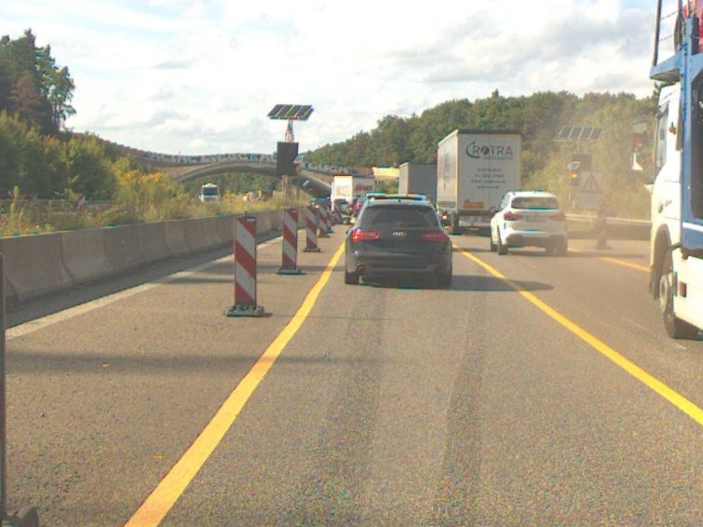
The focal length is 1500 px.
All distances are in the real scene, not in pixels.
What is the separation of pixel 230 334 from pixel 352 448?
7113 millimetres

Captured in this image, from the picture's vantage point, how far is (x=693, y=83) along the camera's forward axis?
1537 cm

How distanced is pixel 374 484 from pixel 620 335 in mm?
9532

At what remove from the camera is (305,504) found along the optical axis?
7.50m

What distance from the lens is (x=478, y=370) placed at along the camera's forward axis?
13427 mm

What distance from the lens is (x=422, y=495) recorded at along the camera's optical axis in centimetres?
768

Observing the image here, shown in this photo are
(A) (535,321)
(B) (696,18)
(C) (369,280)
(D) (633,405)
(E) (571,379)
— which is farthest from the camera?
(C) (369,280)

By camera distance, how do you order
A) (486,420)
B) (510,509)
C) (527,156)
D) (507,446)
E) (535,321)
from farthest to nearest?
(527,156) > (535,321) > (486,420) > (507,446) > (510,509)

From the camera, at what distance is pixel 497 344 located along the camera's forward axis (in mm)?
15591

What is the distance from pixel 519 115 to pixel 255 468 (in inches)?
2014

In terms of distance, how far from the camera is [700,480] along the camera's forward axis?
8257 millimetres

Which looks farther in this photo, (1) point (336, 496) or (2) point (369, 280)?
(2) point (369, 280)

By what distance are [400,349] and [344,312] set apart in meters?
4.46

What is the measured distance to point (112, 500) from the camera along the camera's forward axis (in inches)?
299

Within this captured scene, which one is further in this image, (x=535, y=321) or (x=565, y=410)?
(x=535, y=321)

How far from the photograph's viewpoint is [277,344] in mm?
15129

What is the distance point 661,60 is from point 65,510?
39.4 feet

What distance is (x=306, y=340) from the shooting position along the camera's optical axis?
15.8 meters

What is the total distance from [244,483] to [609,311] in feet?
43.0

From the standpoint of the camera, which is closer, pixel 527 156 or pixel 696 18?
pixel 696 18

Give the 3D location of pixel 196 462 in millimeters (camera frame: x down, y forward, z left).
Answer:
(1063, 8573, 871)

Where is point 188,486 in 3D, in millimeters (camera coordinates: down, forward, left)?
(1096, 7916, 840)

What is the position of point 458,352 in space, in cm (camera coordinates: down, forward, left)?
(83, 1475, -105)
